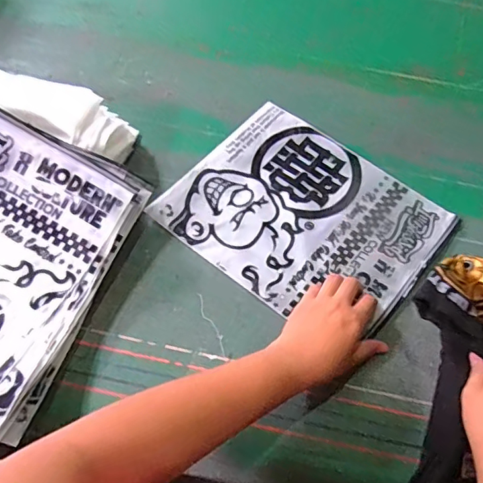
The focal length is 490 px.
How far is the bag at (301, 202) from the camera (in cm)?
62.8
